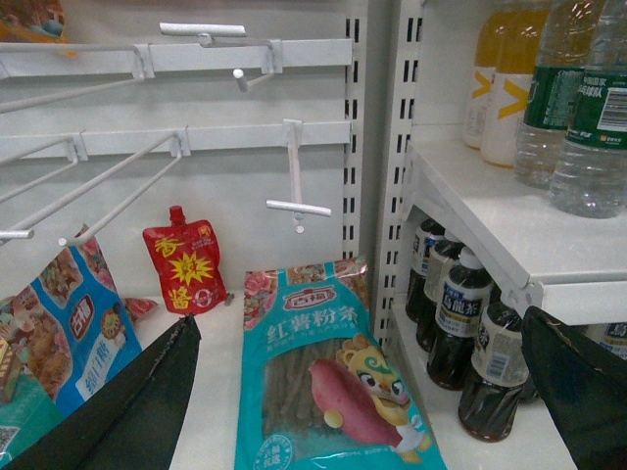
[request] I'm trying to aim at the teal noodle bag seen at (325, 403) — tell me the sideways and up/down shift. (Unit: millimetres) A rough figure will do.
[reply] 2 mm left, 281 mm down.
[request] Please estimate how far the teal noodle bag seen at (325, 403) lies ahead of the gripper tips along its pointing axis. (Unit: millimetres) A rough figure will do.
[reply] About 192 mm.
